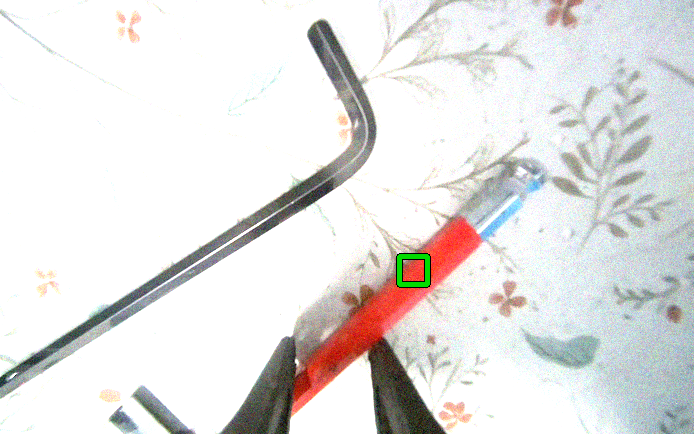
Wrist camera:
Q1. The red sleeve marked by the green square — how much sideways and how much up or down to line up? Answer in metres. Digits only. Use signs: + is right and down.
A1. 0.029, -0.031

